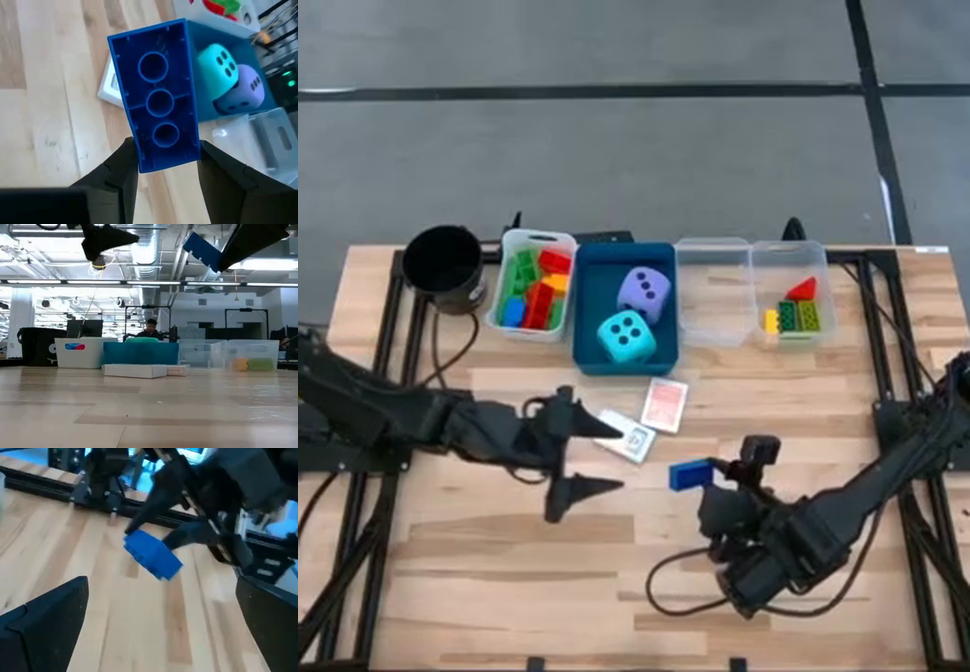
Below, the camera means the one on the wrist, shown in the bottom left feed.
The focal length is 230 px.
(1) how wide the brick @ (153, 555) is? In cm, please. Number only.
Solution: 2.6
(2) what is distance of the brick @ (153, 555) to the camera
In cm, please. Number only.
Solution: 18.9
